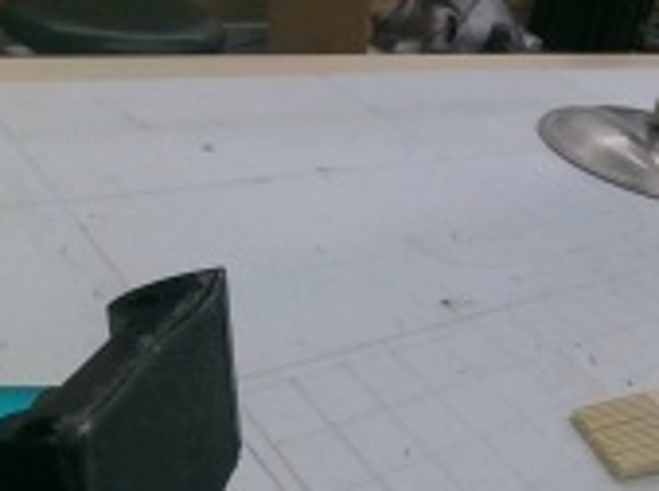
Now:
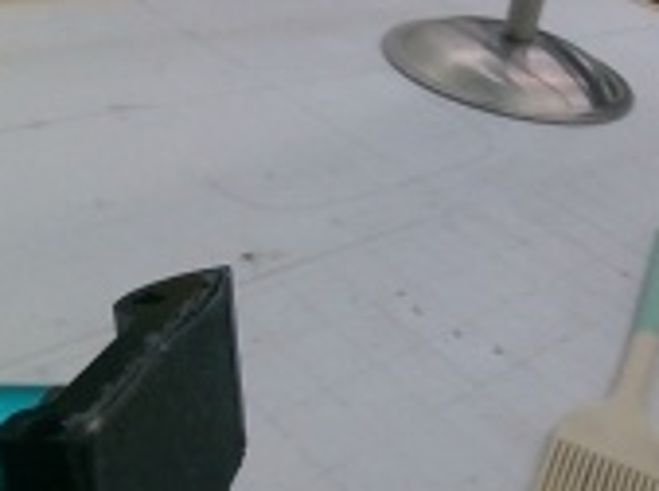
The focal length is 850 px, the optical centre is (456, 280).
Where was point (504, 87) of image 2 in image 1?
[650, 172]
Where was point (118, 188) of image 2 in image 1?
[333, 238]
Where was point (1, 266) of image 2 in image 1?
[251, 294]
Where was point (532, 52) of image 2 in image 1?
out of view
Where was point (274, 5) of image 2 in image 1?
[442, 88]
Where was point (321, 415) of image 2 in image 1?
[522, 438]
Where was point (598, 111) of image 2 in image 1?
out of view
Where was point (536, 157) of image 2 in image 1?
out of view
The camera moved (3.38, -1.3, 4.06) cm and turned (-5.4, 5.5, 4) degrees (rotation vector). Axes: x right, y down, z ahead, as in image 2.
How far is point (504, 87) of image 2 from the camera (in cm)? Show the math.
Same point in image 1: (650, 172)
Lens distortion: small
Without the rotation = (650, 172) rotated by (5.4, -5.5, -4) degrees = (558, 81)
Parallax in x = 558 - 504 = 54 px
Pixels from centre = 558 - 456 = 102 px
Depth = (focal length * move right - pixels from centre * move ahead) / parallax = (850 * 3.38 - 102 * 4.06) / 54 = (2873 - 414.12) / 54 = 2458.88 / 54 = 45.5 cm
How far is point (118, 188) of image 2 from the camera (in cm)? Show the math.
Same point in image 1: (333, 238)
Lens distortion: small
Without the rotation = (333, 238) rotated by (5.4, -5.5, -4) degrees = (241, 167)
Parallax in x = 241 - 118 = 123 px
Pixels from centre = 241 - 456 = -215 px
Depth = (focal length * move right - pixels from centre * move ahead) / parallax = (850 * 3.38 - (-215) * 4.06) / 123 = (2873 - (-872.9)) / 123 = 3745.9 / 123 = 30.5 cm
